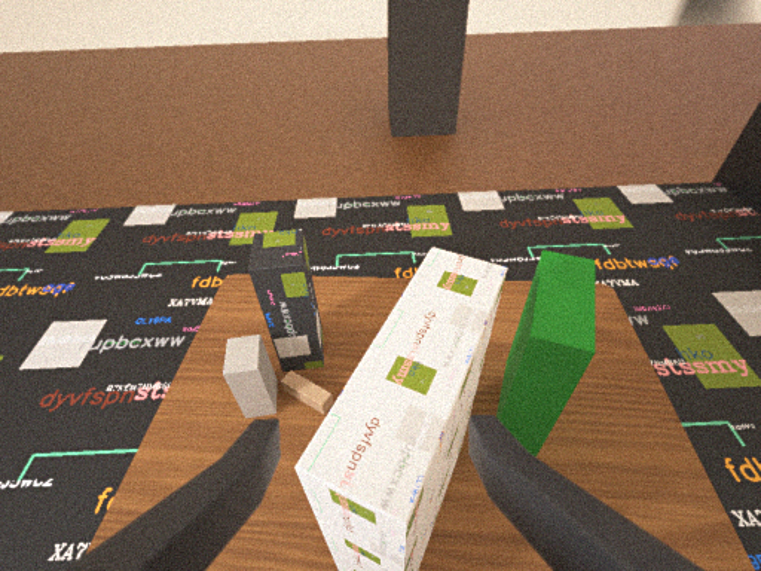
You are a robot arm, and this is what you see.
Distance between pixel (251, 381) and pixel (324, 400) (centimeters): 7.8
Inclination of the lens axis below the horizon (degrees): 44
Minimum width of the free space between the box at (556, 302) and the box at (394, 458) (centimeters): 2.8
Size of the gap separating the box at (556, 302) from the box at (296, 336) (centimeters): 19.9
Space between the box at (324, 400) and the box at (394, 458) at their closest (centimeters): 9.2
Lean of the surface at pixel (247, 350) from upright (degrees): 90
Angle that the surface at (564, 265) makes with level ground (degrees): 0
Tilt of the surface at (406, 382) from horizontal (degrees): 0
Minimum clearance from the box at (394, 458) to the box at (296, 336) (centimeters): 12.7
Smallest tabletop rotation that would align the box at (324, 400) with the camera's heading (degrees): 56
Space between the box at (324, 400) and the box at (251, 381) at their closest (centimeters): 0.8
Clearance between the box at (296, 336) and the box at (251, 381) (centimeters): 1.2
